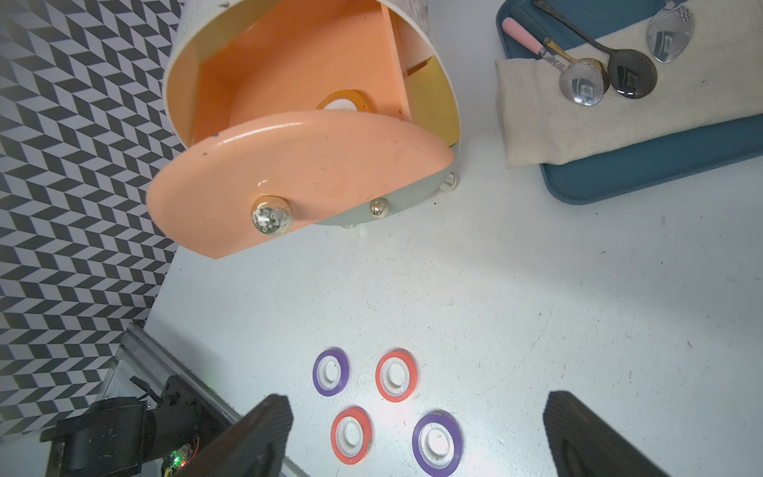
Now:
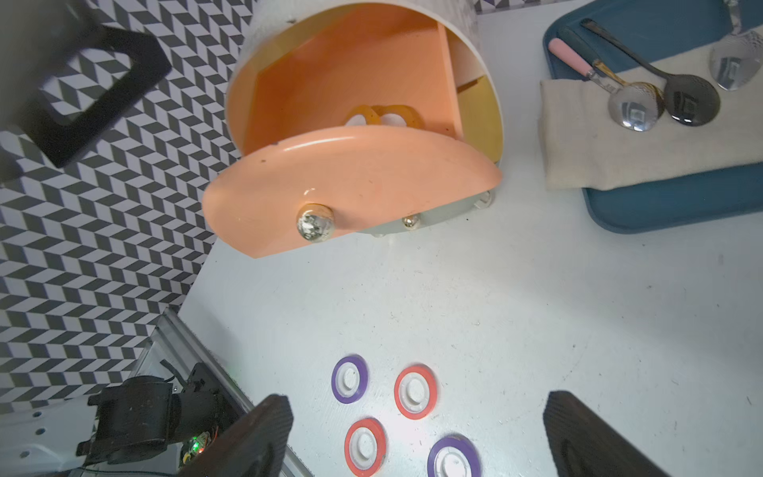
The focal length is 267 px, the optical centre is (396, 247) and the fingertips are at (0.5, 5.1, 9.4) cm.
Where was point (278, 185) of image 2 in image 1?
[225, 178]
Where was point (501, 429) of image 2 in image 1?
[478, 400]
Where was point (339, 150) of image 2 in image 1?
[284, 137]
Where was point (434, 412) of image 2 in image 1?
[416, 392]
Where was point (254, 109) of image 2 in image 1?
[198, 102]
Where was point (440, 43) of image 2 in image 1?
[385, 24]
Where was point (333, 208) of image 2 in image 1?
[289, 199]
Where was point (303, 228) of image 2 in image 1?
[259, 221]
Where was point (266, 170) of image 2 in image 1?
[209, 164]
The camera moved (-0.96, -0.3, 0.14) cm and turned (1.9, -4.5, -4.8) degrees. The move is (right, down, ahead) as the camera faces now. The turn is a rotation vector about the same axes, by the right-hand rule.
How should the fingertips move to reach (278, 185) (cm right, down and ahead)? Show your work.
Match in image 1: (225, 178)
Lens distortion: small
With the camera's turn undone = (225, 178) rotated by (-1.9, 4.5, 4.8) degrees = (260, 178)
Shift in x = 260 - 278 = -18 px
Pixels from centre = 260 - 396 = -136 px
Depth = (focal length × move right - pixels from centre × move ahead) / shift = (267 × (-0.96) - (-136) × 0.14) / (-18) = (-256.32 - (-19.04)) / (-18) = -237.28 / (-18) = 13.2 cm
Right of the camera ≈ -5.9 cm
Down from the camera ≈ -2.9 cm
Offset = (right, down, depth) - fingertips = (-5.9, -2.9, 13.2) - (0.5, 5.1, 9.4) = (-6.4, -8.0, 3.8) cm
Is that point where the fingertips would close? no
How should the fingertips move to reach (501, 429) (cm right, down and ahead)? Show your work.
Match in image 1: (478, 400)
Lens distortion: small, but non-square pixels can throw off triangulation
Depth ≈ 25.9 cm
Right of the camera ≈ 10.1 cm
Down from the camera ≈ 16.5 cm
Offset = (right, down, depth) - fingertips = (10.1, 16.5, 25.9) - (0.5, 5.1, 9.4) = (9.6, 11.4, 16.5) cm
Is that point where the fingertips would close? no
